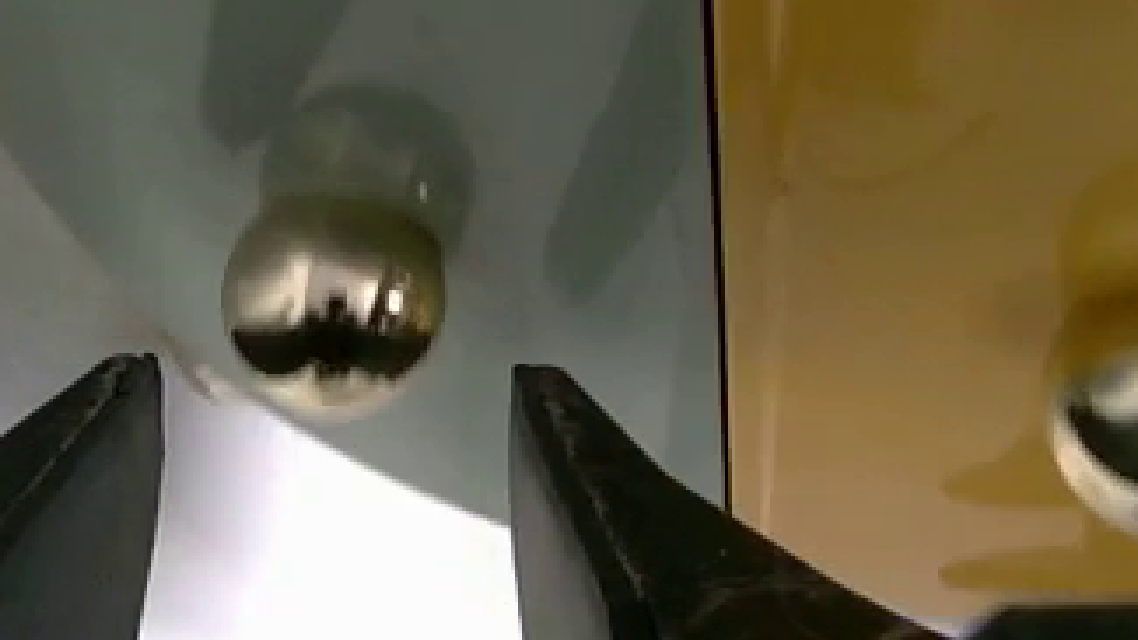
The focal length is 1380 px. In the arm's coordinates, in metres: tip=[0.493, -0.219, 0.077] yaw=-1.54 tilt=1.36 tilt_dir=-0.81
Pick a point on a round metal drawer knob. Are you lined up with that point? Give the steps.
Round metal drawer knob: pixel (334, 302)
Going straight down, the gripper lands at: (330, 391)
Offset right in the picture: about -0.014 m
Offset up in the picture: about 0.013 m
Picture right, in the arm's axes = (cos(yaw), sin(yaw)) = (cos(-1.54), sin(-1.54)) = (0.031, -1.000)
Picture up, in the arm's axes = (-sin(yaw), cos(yaw)) = (1.000, 0.031)
Move = offset right * picture right + offset up * picture up = -0.014 * (0.031, -1.000) + 0.013 * (1.000, 0.031) = (0.013, 0.014) m
Target = tip + move = (0.493, -0.219) + (0.013, 0.014) = (0.506, -0.205) m
Length of the move = sqrt(0.013^2 + 0.014^2) = 0.019 m
Lined up (within 0.02 m)? 0.019 < 0.02, so yes
